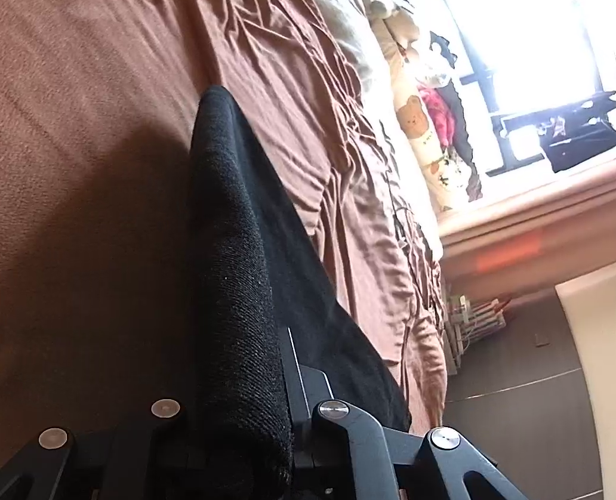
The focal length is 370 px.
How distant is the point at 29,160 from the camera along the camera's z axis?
6.10 inches

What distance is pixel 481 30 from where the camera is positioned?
185.6cm

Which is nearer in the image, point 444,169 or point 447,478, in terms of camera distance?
point 447,478

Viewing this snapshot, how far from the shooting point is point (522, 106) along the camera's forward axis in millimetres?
1951

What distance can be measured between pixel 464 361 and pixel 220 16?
2028 millimetres

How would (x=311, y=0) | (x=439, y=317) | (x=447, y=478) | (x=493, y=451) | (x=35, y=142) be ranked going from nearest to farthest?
(x=447, y=478)
(x=35, y=142)
(x=311, y=0)
(x=439, y=317)
(x=493, y=451)

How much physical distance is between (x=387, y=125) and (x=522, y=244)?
1.090 meters

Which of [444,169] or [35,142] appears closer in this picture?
[35,142]

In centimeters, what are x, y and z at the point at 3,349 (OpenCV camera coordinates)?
(-13.5, 4.8, 12.0)

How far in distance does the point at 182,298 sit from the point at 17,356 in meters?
0.124

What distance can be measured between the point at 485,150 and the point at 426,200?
1268 mm

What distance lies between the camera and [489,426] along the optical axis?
1.525 metres

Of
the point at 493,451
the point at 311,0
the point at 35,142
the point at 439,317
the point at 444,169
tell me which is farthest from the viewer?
the point at 444,169

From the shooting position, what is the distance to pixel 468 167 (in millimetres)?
1867

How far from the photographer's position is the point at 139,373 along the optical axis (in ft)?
0.621

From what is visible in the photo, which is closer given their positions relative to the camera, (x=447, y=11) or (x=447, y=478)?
(x=447, y=478)

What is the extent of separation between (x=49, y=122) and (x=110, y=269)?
0.331ft

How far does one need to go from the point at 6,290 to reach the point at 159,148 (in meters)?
0.167

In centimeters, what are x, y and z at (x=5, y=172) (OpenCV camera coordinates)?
(-15.5, -4.0, 13.9)

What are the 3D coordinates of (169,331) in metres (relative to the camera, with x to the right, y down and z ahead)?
(-0.087, 0.053, 0.220)

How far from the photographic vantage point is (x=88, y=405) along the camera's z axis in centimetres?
15.3

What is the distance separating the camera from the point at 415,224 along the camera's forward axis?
108.3 cm

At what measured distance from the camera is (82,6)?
20.6cm
